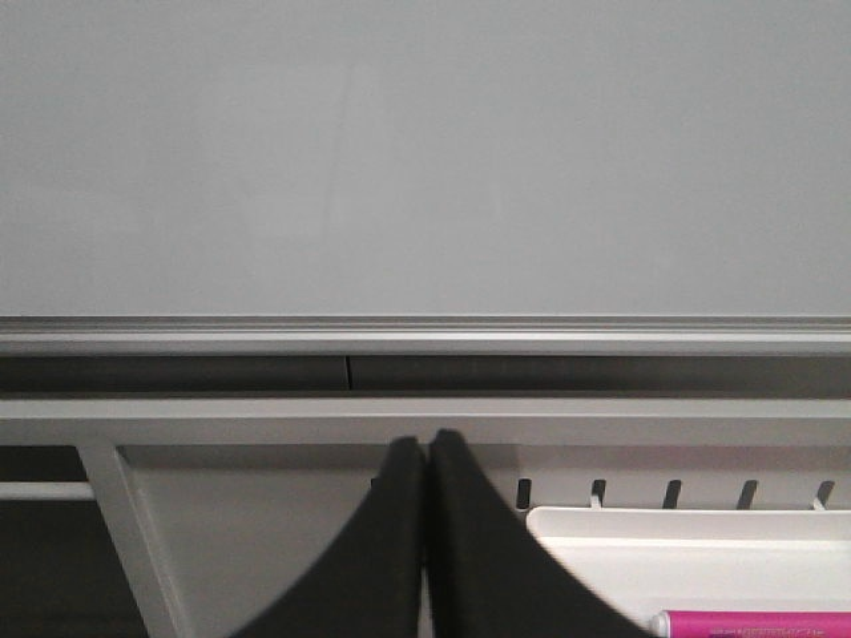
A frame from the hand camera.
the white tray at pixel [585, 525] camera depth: 14.3 in
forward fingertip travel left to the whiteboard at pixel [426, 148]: 6.6 in
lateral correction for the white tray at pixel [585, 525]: right 3.5 in
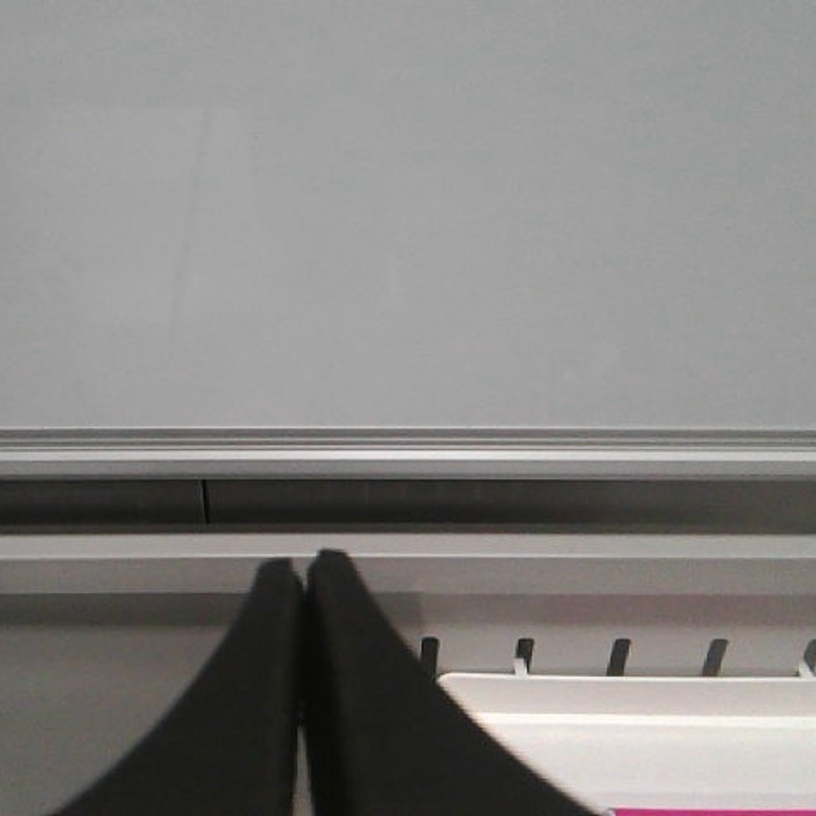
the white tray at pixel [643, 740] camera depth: 13.8 in
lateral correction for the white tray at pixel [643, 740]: right 5.5 in
